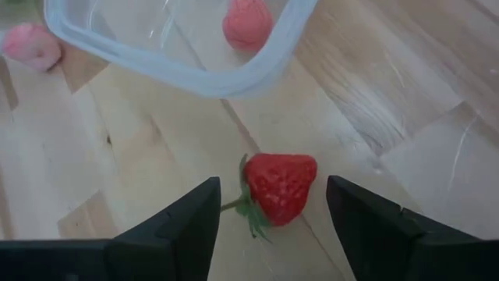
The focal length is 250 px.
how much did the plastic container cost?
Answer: can't tell from the photo
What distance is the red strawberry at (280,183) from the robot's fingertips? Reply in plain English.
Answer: It's 0.8 centimeters.
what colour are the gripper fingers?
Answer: black
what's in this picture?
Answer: a red strawberry with green leaves lies on a wooden surface between two dark gripper fingers, with a clear plastic container and a couple of pinkish-red objects nearby.
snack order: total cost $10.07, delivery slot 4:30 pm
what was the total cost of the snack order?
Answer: the total cost was $10.07.
